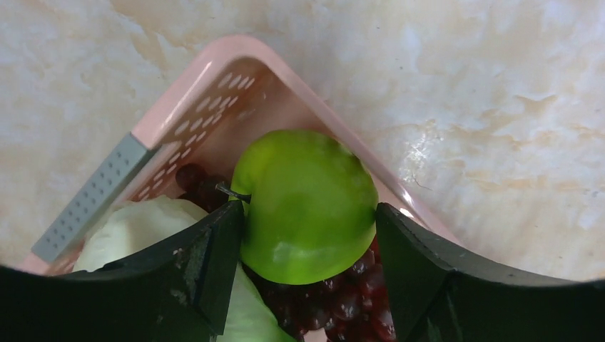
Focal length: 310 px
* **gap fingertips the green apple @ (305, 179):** 21 mm
